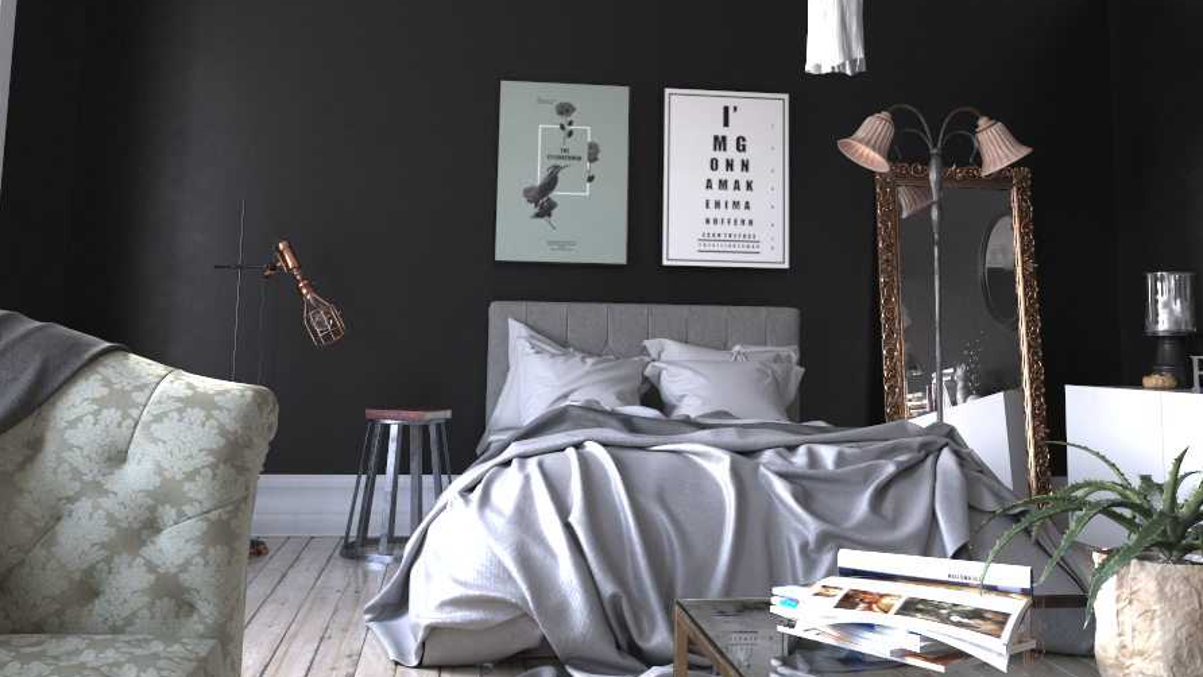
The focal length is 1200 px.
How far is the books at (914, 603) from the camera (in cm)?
191.0
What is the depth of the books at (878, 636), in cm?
197.0
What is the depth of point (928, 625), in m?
1.950
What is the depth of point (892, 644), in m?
1.922
